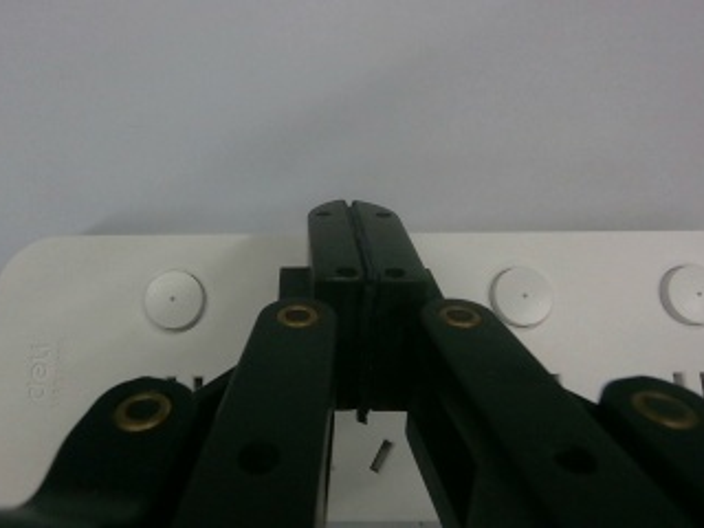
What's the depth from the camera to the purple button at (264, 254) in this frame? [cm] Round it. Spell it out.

not visible

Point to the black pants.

not in frame

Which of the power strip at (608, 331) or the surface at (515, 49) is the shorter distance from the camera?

the power strip at (608, 331)

